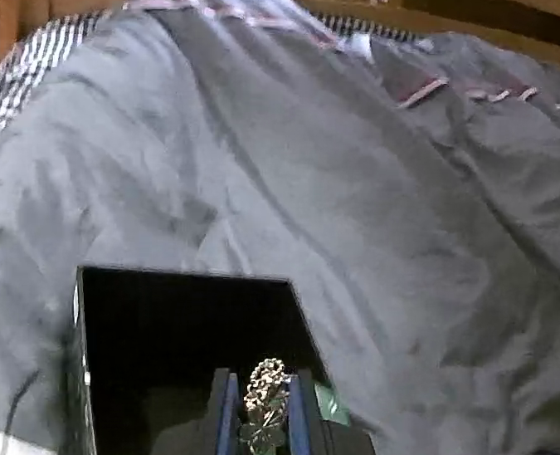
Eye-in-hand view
Prompt: Could you work out the distance between the spot at pixel [200, 437] and the spot at pixel [294, 354] in centimeters? Reply in plain English.
Response: ~17.3 cm

Prompt: Is the spot at pixel [489, 426] nearer the camera than the spot at pixel [270, 16], or is it the reverse? Reply in plain English.
Response: That would be the spot at pixel [489, 426].

Prompt: How much distance separates the camera from the spot at pixel [555, 7] in centimeters? Reply in plain English.
Response: Close to 93.6 cm.

Prompt: So how far is the spot at pixel [555, 7] from the spot at pixel [467, 94] in centimeters? Reply in plain English.
Response: Roughly 58.1 cm.

Prompt: what is distance of the spot at pixel [467, 94] to the camera
I need it in centimeters. Reply in plain English.
Response: Somewhere near 61.5 cm.

Prompt: Please tell me whether the spot at pixel [200, 437] or the spot at pixel [294, 354] is farther from the camera. Reply in plain English.
Response: The spot at pixel [294, 354], I'd say.

Prompt: the depth at the spot at pixel [166, 82] in centimeters? Reply in plain English.
Response: It's about 45.5 cm away.

Prompt: Please estimate how far the spot at pixel [270, 16] lies from the spot at pixel [166, 82]. I need it in centimeters. Reply in plain English.
Response: approx 18.2 cm

